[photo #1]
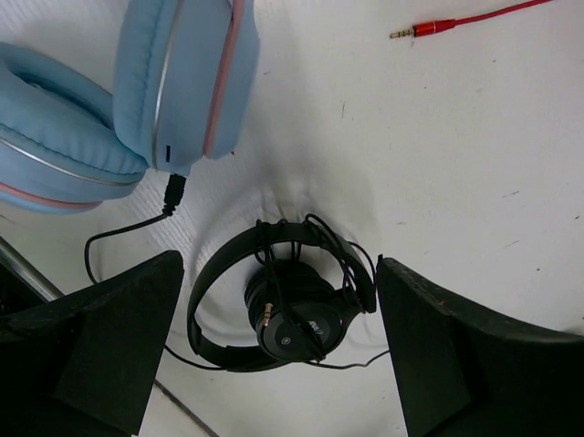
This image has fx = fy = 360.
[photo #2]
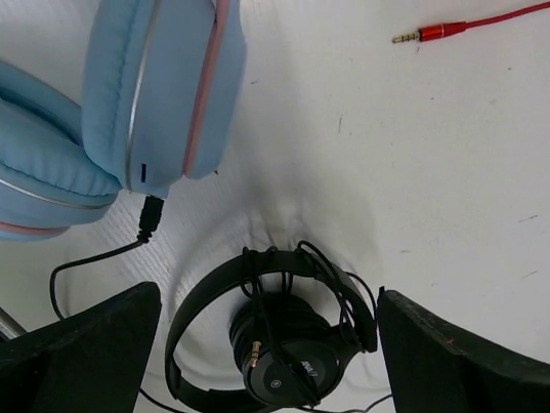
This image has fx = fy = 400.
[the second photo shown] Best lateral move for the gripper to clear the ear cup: right.
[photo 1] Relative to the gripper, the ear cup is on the left.
